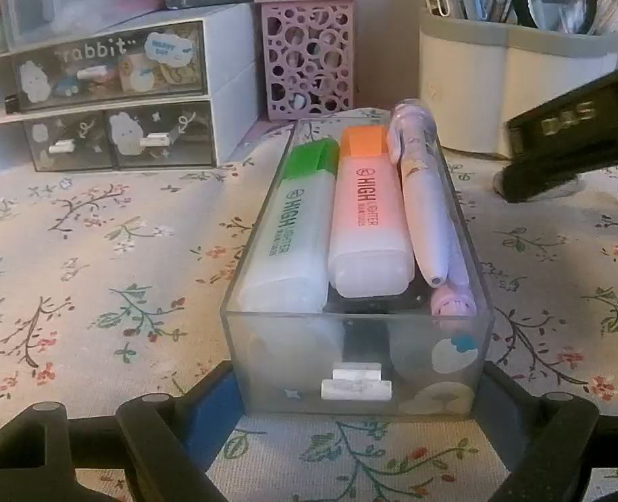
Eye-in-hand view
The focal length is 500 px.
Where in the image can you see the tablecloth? 25,288
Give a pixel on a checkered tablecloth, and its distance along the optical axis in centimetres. Not visible.
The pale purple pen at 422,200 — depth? Roughly 15 cm.
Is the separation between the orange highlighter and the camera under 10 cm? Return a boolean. False
